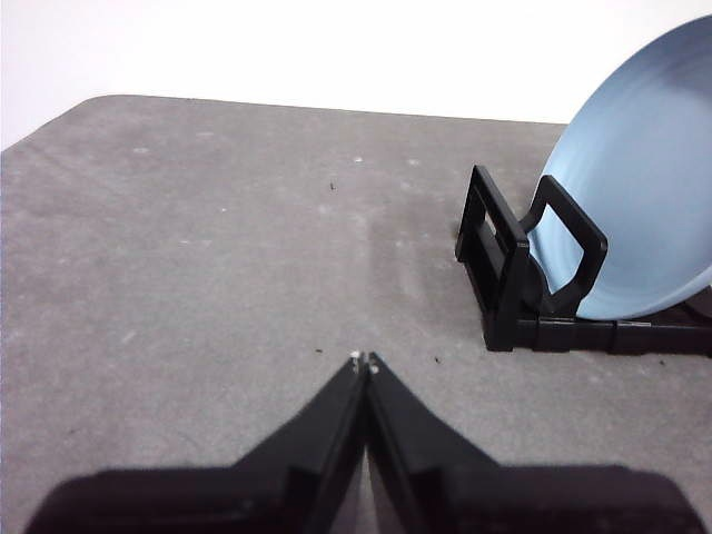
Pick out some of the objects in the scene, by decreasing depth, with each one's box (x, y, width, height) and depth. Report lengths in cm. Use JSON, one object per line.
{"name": "light blue plate", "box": [530, 17, 182, 302], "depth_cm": 36.0}
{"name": "black dish rack", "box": [456, 165, 256, 191], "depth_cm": 30.4}

